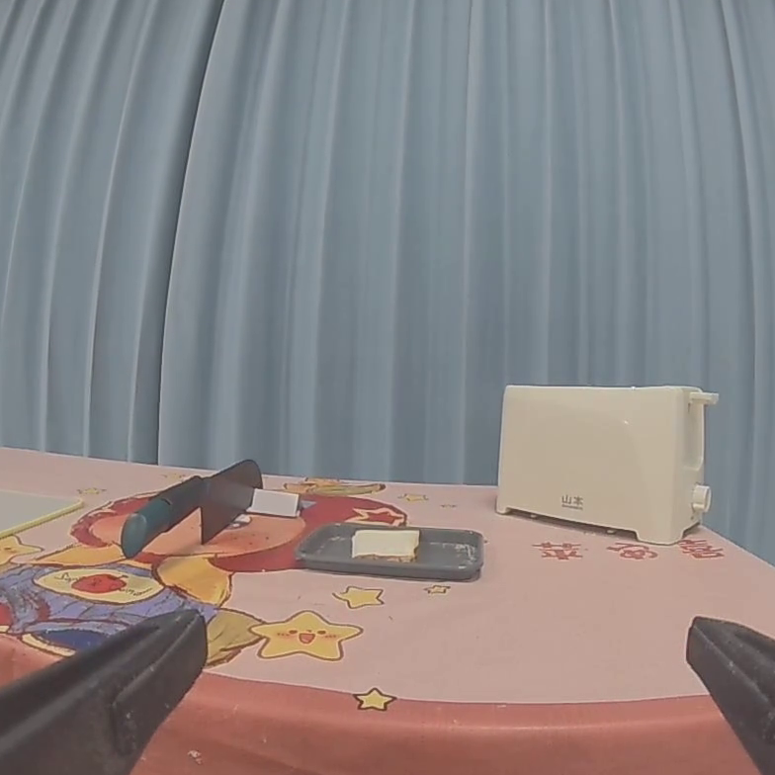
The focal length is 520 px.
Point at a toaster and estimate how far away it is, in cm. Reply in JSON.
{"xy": [600, 457], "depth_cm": 52.9}
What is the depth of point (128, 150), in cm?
133.8
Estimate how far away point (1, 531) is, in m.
0.367
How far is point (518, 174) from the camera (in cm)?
131.2
